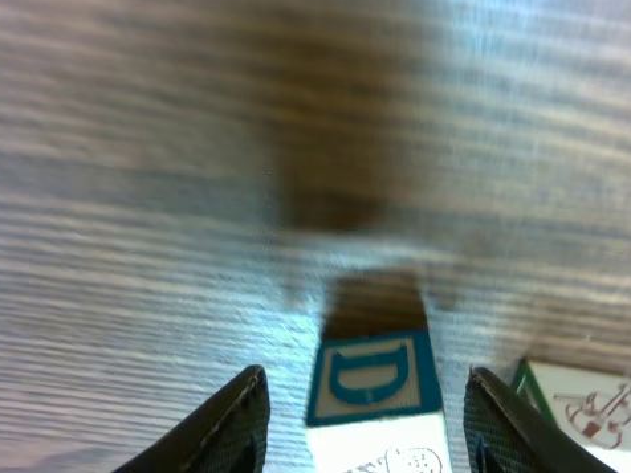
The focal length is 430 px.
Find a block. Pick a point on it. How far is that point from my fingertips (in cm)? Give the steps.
Where the fingertips would meet: at (363, 390), depth: about 9.5 cm
Block: at (375, 419), depth: about 8.8 cm
Forward = object depth - fingertip depth = 8.8 - 9.5 = -0.7 cm
Right of the fingertips: about 0.2 cm
Down from the fingertips: about 0.4 cm
Total distance = sqrt(forward^2 + right^2 + down^2) = sqrt((-0.7)^2 + 0.2^2 + 0.4^2) = 0.8 cm
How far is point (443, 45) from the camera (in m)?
0.087
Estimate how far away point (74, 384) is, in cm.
12.2
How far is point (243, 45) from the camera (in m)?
0.087
